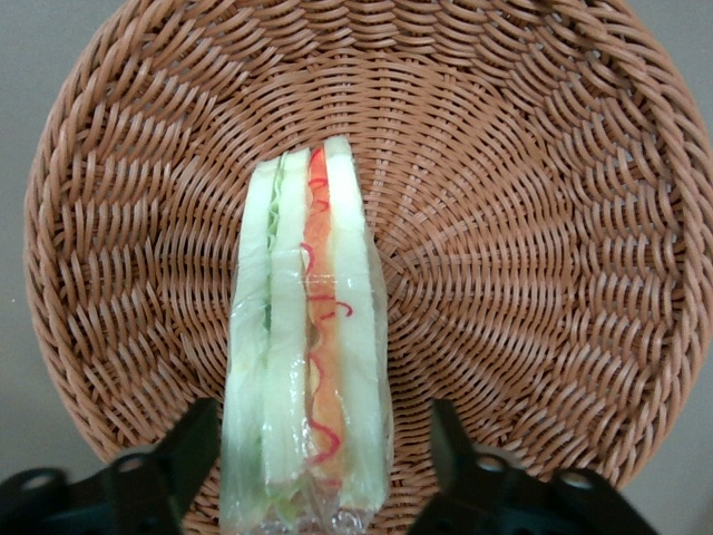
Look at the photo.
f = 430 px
- shift to point the jaws at the sandwich @ (x=306, y=334): Left: 0.5 cm, up: 3.6 cm.
- offset from gripper axis to the basket @ (x=534, y=223): Right: 9.9 cm, up: 6.8 cm.
- jaw tips to the basket @ (x=534, y=223) forward along the approach axis: 6.2 cm.
